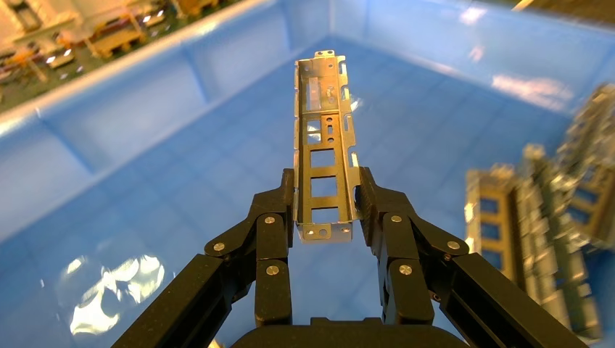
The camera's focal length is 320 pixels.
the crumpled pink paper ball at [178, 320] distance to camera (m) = no crumpled pink paper ball in this image
